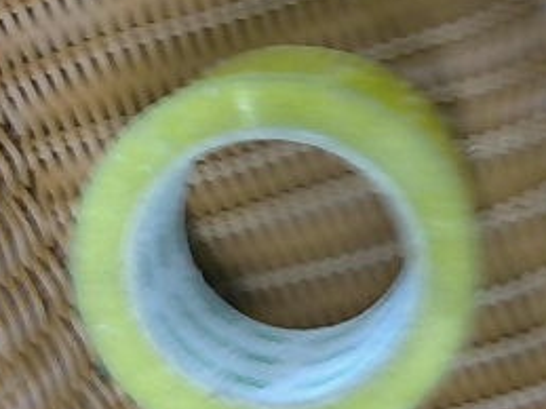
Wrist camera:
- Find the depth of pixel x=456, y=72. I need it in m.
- Approximately 0.286 meters.
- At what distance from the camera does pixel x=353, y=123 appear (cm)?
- Approximately 24.2 centimeters.
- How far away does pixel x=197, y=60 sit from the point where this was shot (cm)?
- Approximately 29.7 centimeters.
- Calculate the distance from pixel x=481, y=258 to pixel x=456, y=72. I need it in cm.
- Approximately 6.0 centimeters.
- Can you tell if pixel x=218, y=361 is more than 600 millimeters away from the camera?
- No.
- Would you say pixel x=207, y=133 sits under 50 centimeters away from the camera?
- Yes.
